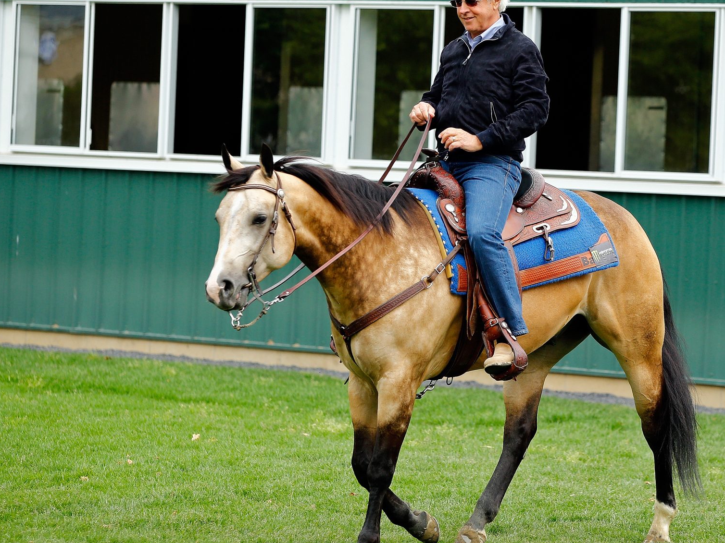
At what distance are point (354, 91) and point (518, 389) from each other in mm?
10650

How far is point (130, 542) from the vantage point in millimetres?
10786

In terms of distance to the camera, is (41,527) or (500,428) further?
(500,428)

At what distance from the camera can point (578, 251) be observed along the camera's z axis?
11706mm

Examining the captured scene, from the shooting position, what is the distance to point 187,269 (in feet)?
76.4

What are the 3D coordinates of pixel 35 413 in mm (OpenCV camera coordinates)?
(-2573, 1121, 16895)

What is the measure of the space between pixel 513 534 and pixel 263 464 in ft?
10.0

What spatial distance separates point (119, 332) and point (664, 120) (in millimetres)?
6507

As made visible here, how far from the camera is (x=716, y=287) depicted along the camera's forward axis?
20.7m

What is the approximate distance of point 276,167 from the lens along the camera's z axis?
396 inches

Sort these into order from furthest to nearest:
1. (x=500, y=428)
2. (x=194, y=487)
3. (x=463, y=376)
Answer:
(x=463, y=376) → (x=500, y=428) → (x=194, y=487)

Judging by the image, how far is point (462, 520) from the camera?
1252 cm

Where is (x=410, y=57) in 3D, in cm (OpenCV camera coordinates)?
(51, -225, 2249)

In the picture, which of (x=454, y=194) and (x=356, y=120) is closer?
(x=454, y=194)

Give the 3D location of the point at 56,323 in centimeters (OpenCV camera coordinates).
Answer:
(-341, 58, 2390)

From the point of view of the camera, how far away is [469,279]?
10.8 metres

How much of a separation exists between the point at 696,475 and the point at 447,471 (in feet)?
9.79

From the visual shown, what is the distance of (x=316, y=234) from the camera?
10.1 meters

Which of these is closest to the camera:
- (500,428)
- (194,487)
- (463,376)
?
(194,487)

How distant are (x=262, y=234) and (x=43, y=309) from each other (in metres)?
14.8

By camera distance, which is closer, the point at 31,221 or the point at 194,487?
the point at 194,487

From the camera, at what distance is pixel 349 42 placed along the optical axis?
22.6 m

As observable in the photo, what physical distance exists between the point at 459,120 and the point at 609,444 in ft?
21.2
